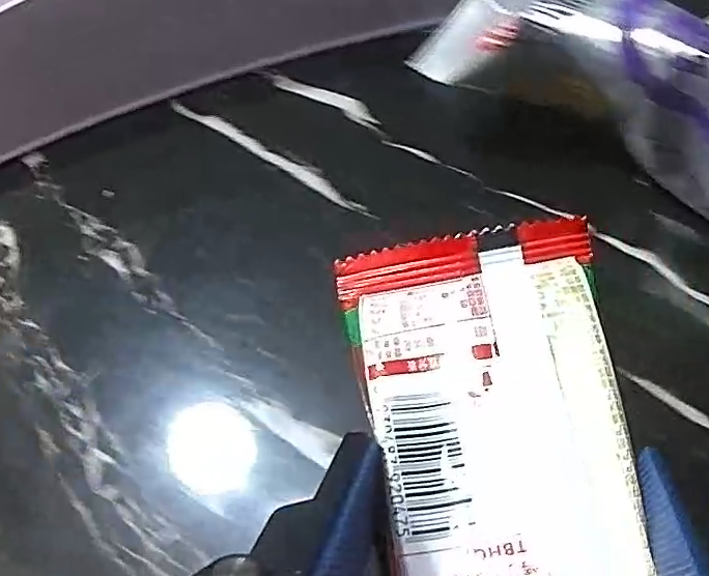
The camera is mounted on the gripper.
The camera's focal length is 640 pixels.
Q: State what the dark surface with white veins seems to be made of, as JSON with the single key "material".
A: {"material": "marble"}
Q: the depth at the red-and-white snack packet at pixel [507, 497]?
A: 11.1 centimeters
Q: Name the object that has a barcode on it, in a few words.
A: A snack packet
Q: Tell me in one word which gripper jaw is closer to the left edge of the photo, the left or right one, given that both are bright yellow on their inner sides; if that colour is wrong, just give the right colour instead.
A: Blue
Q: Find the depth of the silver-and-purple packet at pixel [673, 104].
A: 12.9 centimeters
